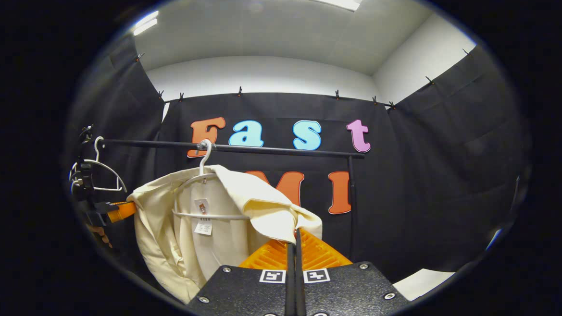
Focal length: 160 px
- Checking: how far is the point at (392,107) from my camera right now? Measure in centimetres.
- 129.9 cm or so.
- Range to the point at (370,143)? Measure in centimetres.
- 109.6 cm from the camera.
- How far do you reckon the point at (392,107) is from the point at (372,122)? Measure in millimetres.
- It comes to 497 mm.
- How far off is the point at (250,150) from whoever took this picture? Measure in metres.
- About 0.391 m.
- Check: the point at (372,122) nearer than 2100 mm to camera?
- Yes
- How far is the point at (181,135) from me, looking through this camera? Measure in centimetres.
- Around 106.0 cm.
